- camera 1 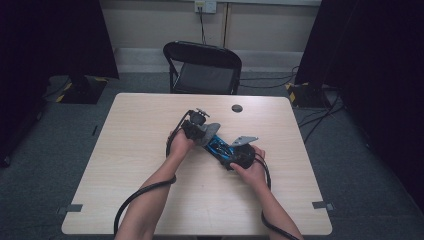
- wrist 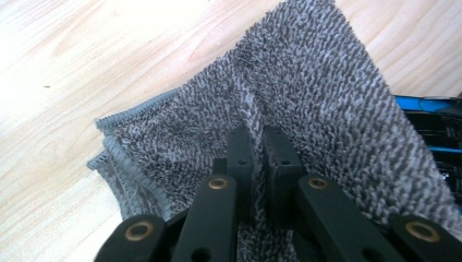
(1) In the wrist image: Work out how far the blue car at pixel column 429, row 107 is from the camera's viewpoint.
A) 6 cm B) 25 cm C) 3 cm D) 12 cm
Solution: D
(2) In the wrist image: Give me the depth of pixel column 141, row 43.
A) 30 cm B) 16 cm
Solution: B
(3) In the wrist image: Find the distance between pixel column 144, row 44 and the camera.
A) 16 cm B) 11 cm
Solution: A
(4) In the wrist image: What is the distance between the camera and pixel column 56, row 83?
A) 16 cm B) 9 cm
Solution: A
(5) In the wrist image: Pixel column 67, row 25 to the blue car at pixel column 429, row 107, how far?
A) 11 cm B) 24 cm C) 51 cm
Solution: B
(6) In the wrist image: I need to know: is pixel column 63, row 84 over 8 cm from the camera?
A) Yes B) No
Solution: A
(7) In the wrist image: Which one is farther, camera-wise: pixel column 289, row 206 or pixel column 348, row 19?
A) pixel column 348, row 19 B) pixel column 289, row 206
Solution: A
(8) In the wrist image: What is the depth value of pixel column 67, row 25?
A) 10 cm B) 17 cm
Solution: B
